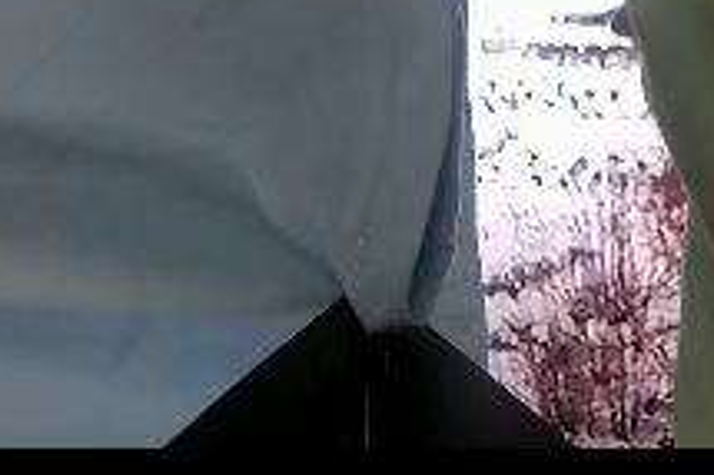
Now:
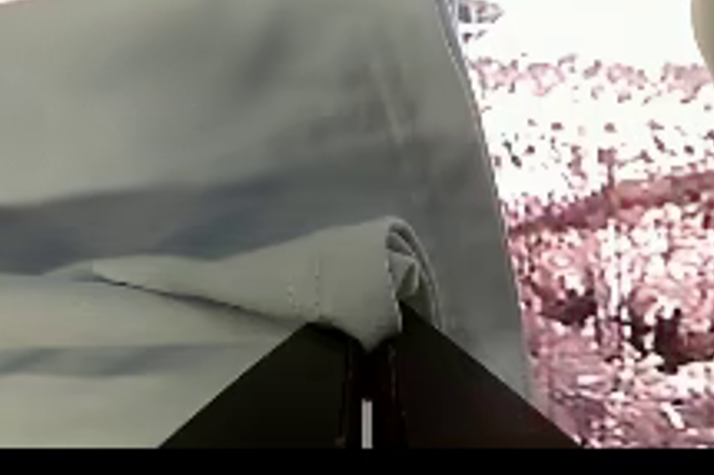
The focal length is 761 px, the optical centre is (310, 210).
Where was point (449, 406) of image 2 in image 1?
on the gripper
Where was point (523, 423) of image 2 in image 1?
on the gripper
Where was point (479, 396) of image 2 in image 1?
on the gripper
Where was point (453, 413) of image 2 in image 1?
on the gripper
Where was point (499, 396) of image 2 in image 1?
on the gripper
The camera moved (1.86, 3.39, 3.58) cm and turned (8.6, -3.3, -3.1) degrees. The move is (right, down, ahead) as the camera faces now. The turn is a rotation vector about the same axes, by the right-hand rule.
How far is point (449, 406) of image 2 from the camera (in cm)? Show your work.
Same point in image 1: it moves with the camera, so can't triangulate
Depth ≈ 10.9 cm
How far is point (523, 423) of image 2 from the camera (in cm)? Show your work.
Same point in image 1: it moves with the camera, so can't triangulate
Depth ≈ 10.4 cm
